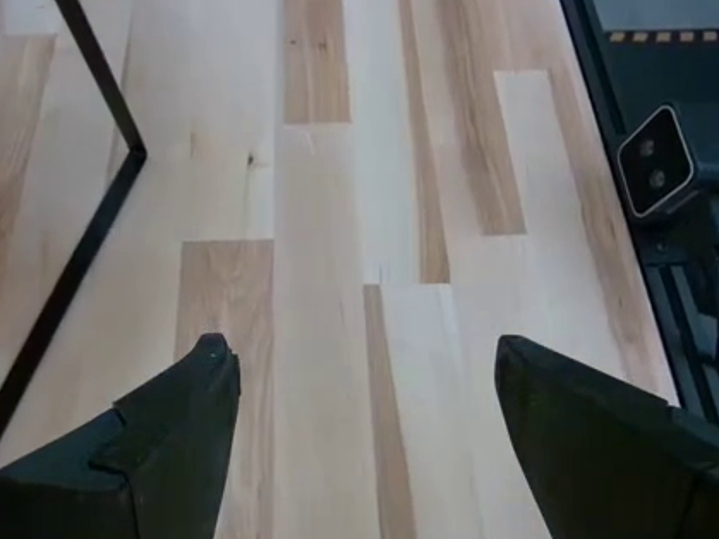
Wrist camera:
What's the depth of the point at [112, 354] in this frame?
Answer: 250 millimeters
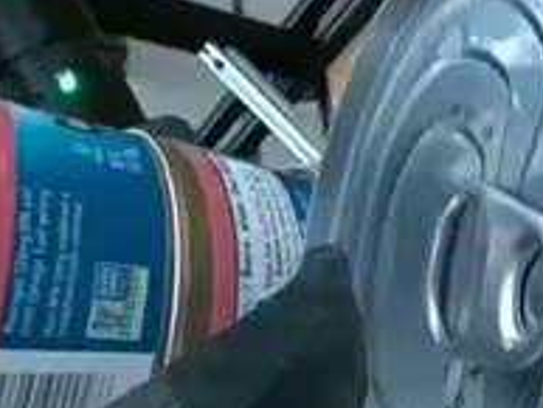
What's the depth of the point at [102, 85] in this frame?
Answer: 468 millimeters
